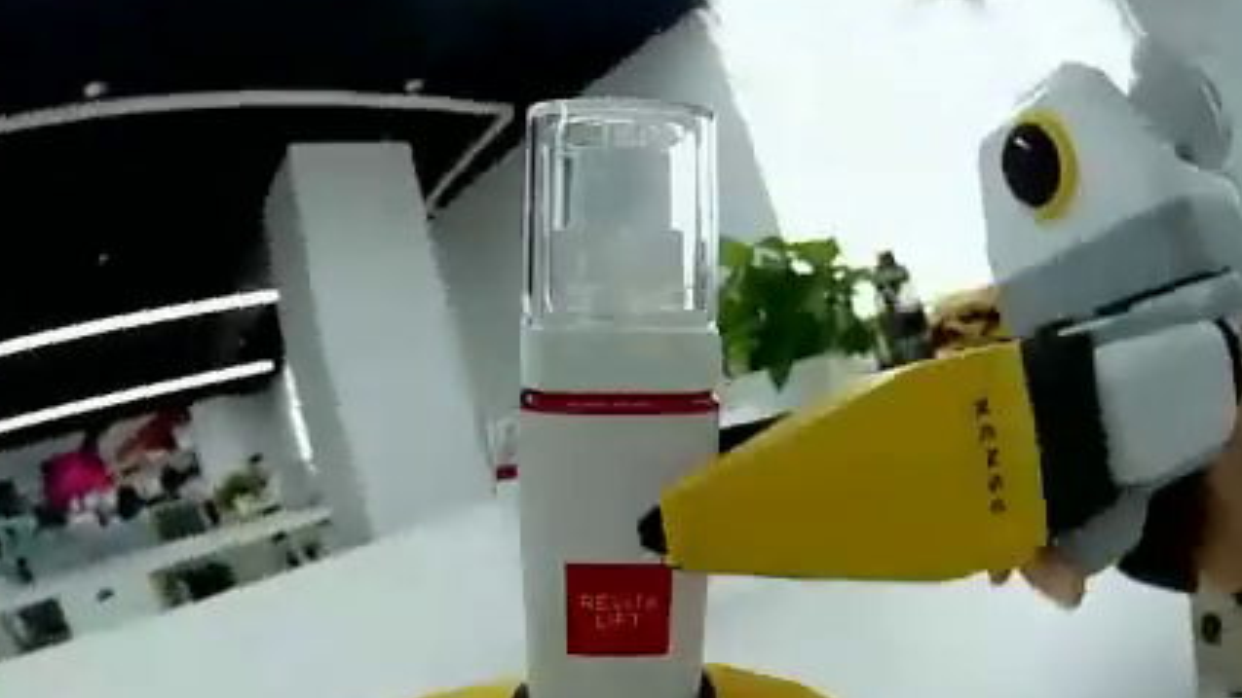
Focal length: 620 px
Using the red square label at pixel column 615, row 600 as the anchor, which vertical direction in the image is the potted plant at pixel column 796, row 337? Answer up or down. Up.
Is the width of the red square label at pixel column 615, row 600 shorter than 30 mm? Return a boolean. True
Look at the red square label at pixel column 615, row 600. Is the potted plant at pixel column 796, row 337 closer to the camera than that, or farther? Farther.
